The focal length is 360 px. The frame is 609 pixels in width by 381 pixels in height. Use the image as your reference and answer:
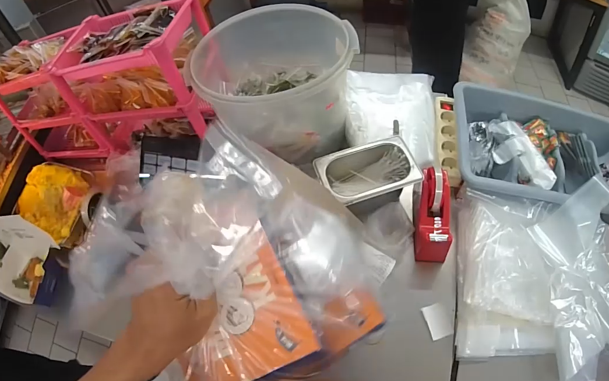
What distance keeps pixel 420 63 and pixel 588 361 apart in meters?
1.669

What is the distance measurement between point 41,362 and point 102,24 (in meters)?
1.898

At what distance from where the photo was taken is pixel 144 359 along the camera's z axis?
0.836ft

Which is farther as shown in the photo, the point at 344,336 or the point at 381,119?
the point at 381,119

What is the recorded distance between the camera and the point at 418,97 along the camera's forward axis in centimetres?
80.9

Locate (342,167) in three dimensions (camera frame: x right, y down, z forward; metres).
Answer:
(0.070, -0.044, 0.668)

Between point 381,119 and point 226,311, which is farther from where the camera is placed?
point 381,119

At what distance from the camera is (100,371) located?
254 millimetres

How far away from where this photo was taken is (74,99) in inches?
25.80

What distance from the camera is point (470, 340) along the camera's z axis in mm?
520

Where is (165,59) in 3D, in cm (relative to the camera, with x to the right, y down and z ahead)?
(-22.8, -22.4, 54.2)

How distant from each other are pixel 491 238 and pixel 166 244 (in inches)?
21.23

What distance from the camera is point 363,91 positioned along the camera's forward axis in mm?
843

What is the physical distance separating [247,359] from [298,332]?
5.0 centimetres

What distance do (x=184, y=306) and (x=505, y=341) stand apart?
0.554m

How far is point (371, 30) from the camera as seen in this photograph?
2373 millimetres

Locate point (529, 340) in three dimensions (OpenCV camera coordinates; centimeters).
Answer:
(41.1, 25.7, 51.1)

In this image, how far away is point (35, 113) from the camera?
0.831m

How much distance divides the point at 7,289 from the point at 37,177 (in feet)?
1.050

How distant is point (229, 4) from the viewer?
2.144 m
